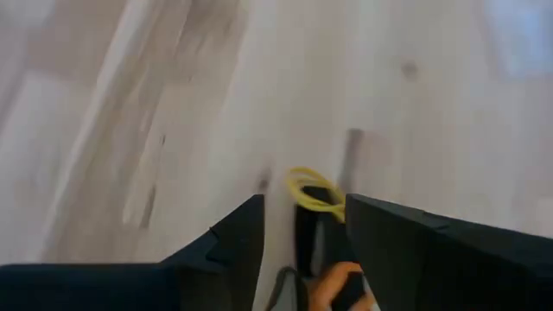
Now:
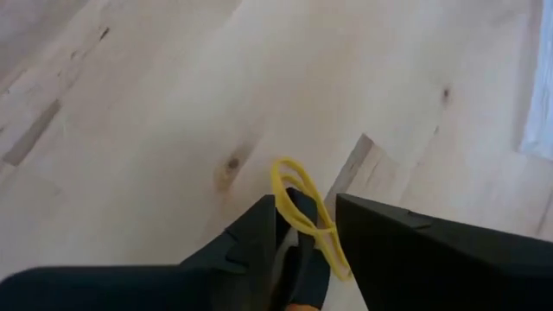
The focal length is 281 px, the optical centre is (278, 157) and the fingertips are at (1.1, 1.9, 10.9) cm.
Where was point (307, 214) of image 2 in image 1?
[322, 198]
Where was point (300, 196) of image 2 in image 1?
[314, 189]
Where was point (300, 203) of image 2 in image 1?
[314, 193]
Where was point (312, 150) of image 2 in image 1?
[313, 155]
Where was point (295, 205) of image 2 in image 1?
[311, 196]
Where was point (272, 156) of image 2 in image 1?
[286, 170]
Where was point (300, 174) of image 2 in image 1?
[309, 174]
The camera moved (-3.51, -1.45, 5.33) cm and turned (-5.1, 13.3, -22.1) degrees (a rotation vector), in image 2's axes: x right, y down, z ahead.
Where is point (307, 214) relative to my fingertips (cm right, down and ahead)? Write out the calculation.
Same point in image 1: (322, 198)
Lens distortion: small
Without the rotation = (322, 198) rotated by (5.1, -13.3, 22.1) degrees = (244, 174)
Disparity in x = 244 - 307 = -63 px
Pixels from centre = 244 - 278 = -34 px
Depth = (focal length * move right - pixels from centre * move ahead) / disparity = (281 * (-3.51) - (-34) * 5.33) / (-63) = (-986.31 - (-181.22)) / (-63) = -805.09 / (-63) = 12.8 cm
Right of the camera = (x - centre x) * depth / focal length = (307 - 278) * 12.8 / 281 = 1.3 cm
Down from the camera = (y - centre y) * depth / focal length = (214 - 157) * 12.8 / 281 = 2.6 cm
Offset = (right, down, depth) - fingertips = (1.3, 2.6, 12.8) - (1.1, 1.9, 10.9) = (0.2, 0.7, 1.9) cm
Between the fingers? maybe
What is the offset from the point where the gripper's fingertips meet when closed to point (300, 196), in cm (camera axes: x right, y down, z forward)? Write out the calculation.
Same point in image 1: (314, 189)
Lens distortion: small
Without the rotation = (314, 189) rotated by (5.1, -13.3, 22.1) degrees = (240, 163)
Disparity in x = 240 - 300 = -60 px
Pixels from centre = 240 - 278 = -38 px
Depth = (focal length * move right - pixels from centre * move ahead) / disparity = (281 * (-3.51) - (-38) * 5.33) / (-60) = (-986.31 - (-202.54)) / (-60) = -783.77 / (-60) = 13.1 cm
Right of the camera = (x - centre x) * depth / focal length = (300 - 278) * 13.1 / 281 = 1.0 cm
Down from the camera = (y - centre y) * depth / focal length = (196 - 157) * 13.1 / 281 = 1.8 cm
Offset = (right, down, depth) - fingertips = (1.0, 1.8, 13.1) - (1.1, 1.9, 10.9) = (-0.1, -0.1, 2.2) cm
Between the fingers? no
